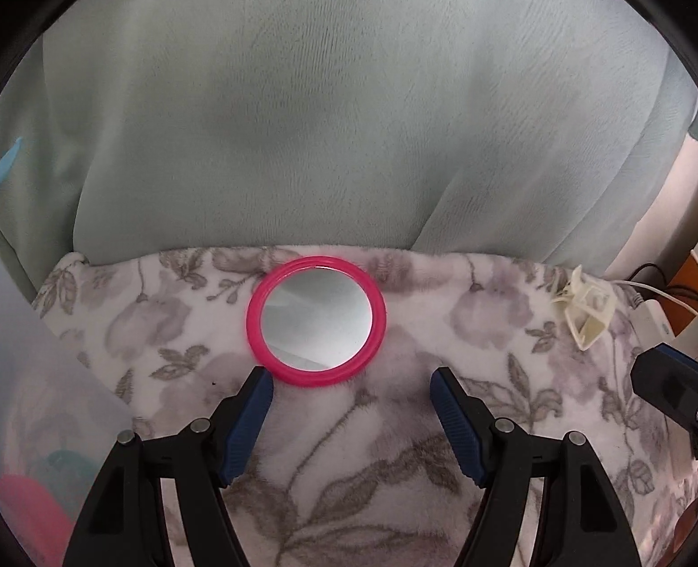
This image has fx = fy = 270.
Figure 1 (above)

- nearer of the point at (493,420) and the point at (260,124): The point at (493,420).
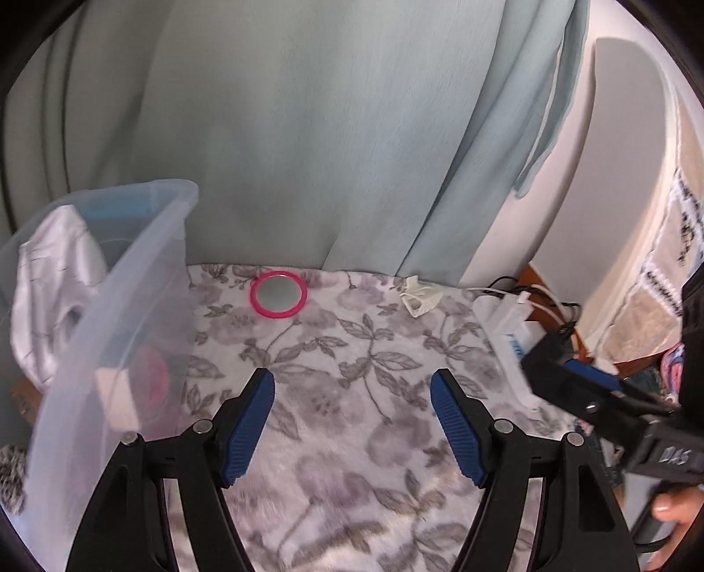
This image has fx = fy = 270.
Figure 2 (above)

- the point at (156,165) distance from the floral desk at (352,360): 0.319 metres.
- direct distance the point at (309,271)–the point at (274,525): 0.291 metres.
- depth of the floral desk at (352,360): 0.278 metres.
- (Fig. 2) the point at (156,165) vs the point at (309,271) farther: The point at (309,271).
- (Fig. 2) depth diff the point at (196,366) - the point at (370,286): -0.140 metres.
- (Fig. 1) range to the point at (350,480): 0.087 metres.
